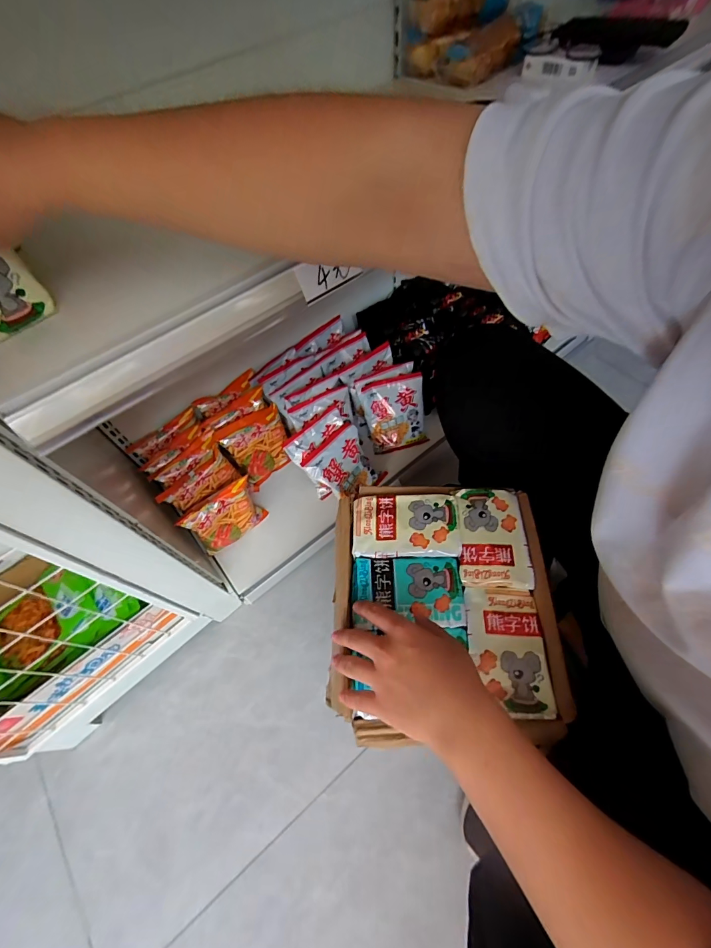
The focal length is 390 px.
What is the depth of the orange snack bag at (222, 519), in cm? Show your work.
Opposite edges: (178, 526), (247, 478)
Physical span ≈ 15.6 cm
Apparent span = √((247 − 178)² + (526 − 478)²) = 84 px
Depth = focal length × physical span ÷ apparent span = 390 × 15.6 ÷ 84 = 72.4 cm
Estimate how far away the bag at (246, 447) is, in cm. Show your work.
Opposite edges: (239, 418), (281, 468)
Physical span ≈ 13.6 cm
Apparent span = √((281 − 239)² + (468 − 418)²) = 65 px
Depth = focal length × physical span ÷ apparent span = 390 × 13.6 ÷ 65 = 81.6 cm
